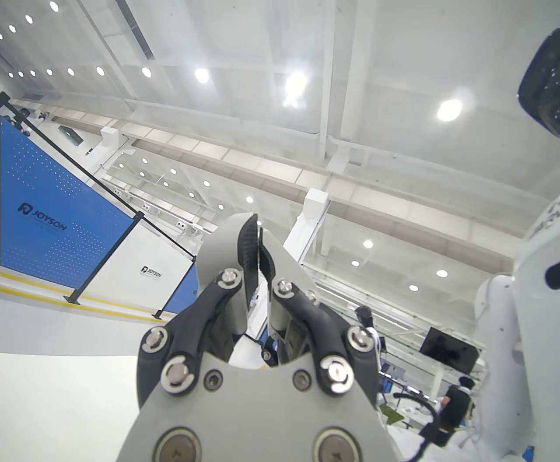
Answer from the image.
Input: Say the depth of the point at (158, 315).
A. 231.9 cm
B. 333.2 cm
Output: B.
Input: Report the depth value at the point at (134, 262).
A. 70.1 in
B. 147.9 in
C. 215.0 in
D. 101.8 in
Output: D.
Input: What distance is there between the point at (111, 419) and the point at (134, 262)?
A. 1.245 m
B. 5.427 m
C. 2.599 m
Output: C.
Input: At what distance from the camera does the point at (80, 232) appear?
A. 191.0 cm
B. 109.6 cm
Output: A.
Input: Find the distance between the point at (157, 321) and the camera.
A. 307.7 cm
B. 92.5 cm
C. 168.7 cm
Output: A.
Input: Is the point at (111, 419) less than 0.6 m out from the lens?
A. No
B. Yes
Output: B.
